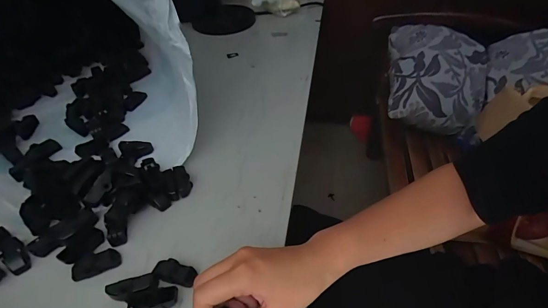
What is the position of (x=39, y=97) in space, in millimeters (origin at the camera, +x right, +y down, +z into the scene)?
(-419, -99, 640)

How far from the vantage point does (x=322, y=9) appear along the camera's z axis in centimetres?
86.2

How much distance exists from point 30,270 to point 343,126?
1.082m

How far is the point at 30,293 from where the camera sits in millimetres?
351

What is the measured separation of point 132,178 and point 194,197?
0.076m

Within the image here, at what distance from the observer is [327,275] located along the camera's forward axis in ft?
0.946

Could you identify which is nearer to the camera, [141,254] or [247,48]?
[141,254]

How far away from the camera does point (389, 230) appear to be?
1.023 feet

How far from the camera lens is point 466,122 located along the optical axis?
760 millimetres

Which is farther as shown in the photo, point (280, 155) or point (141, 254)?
point (280, 155)

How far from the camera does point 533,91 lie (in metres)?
0.554

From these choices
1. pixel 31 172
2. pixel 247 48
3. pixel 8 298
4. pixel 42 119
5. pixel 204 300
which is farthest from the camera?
pixel 247 48

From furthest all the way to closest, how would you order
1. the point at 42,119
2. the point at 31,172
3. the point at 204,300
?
the point at 42,119 > the point at 31,172 > the point at 204,300

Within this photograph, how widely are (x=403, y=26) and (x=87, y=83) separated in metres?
0.735

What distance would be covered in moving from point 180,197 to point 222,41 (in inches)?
16.99

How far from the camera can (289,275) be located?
277 mm

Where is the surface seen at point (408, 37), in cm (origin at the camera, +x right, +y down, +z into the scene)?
(34.4, -29.7, 84.2)

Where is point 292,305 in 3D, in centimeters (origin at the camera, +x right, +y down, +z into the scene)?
(1.6, 12.8, 27.2)

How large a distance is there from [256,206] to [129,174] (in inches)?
6.34

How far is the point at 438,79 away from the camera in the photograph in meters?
0.743

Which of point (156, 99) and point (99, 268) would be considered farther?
point (156, 99)

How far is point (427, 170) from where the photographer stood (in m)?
0.815

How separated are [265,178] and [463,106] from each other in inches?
22.30
